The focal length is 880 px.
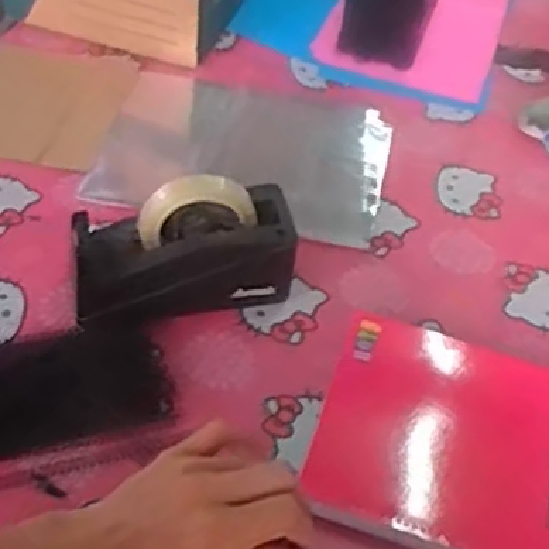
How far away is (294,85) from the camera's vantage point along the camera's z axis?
1119 mm

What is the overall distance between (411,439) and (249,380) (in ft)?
0.50

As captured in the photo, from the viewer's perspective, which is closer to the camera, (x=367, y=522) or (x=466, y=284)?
(x=367, y=522)

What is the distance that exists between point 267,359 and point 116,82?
1.462 feet

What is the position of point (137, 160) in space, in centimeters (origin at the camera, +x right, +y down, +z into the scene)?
(-17.5, -14.6, 111.6)

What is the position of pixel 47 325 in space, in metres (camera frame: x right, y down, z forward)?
(-0.213, 0.048, 0.821)

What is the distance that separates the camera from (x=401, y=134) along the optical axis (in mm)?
1057

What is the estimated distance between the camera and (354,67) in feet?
3.73

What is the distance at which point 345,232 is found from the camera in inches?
36.44

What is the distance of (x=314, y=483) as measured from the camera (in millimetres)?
729

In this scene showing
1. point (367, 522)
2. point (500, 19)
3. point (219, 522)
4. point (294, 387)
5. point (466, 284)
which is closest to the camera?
point (219, 522)

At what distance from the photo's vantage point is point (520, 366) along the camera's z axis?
80.9cm

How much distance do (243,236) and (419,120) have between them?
384 mm

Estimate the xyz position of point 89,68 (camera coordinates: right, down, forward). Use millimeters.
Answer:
(-231, -257, 1087)

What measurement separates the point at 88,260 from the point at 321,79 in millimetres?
466

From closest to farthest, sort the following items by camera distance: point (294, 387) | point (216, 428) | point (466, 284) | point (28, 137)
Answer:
point (216, 428) < point (294, 387) < point (466, 284) < point (28, 137)

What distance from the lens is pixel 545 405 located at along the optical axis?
77.6 cm

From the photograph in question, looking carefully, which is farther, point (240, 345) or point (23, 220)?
point (23, 220)

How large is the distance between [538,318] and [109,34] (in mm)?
638

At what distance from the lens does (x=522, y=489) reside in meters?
0.73

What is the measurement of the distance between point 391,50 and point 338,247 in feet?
1.23

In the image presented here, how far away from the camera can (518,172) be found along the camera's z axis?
1.04m

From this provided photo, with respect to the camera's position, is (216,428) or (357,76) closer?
(216,428)
